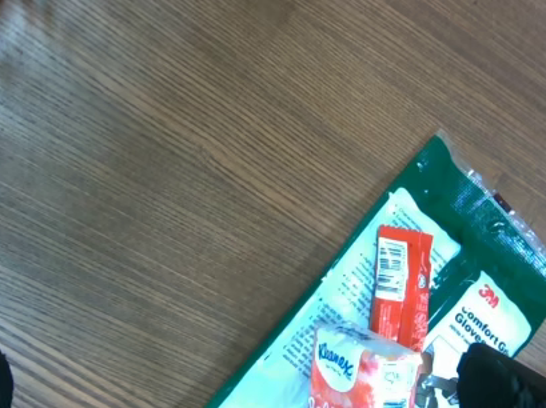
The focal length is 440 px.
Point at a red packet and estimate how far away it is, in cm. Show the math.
Location: (401, 294)
Edges: (376, 286), (428, 291)
Size in pixels = √((428 - 376)² + (291 - 286)²) = 52 px
Actual size ≈ 2.8 cm
Distance = focal length × actual size / size in pixels = 440 × 2.8 / 52 = 23.7 cm
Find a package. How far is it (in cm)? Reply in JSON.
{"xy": [365, 368], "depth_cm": 18.8}
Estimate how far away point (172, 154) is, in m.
0.227
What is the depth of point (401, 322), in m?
0.228
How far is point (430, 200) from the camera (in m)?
0.253
